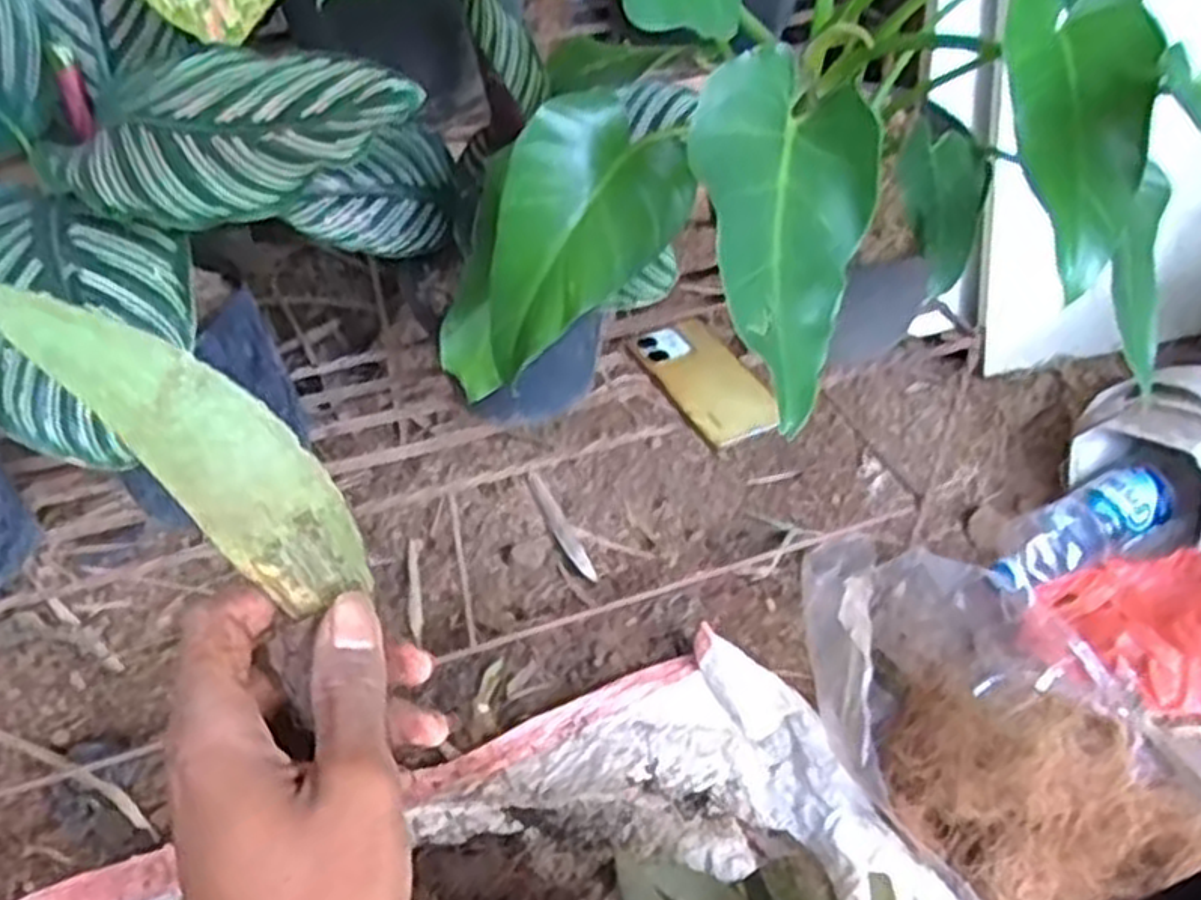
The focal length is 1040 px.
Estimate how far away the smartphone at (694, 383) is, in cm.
89.8
